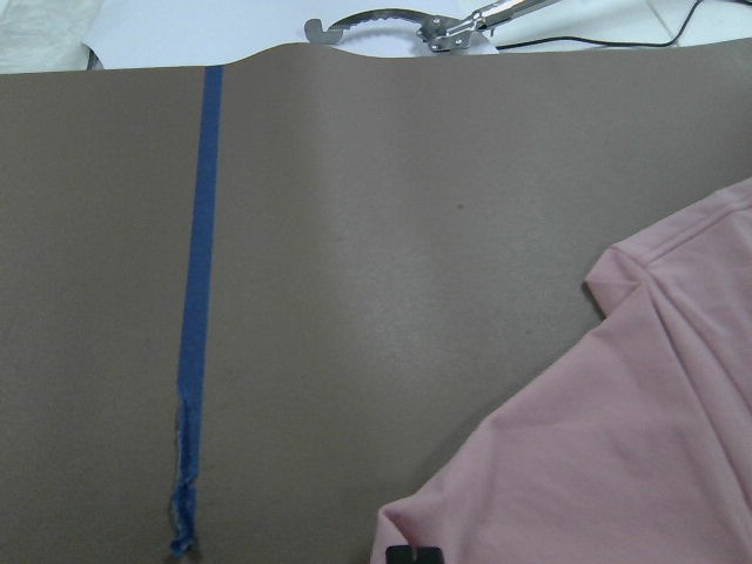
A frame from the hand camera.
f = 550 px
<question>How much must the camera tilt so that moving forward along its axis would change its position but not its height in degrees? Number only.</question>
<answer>57</answer>
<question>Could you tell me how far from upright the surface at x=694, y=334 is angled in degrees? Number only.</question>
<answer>87</answer>
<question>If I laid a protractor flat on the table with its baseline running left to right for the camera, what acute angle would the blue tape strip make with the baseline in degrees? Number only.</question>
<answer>84</answer>
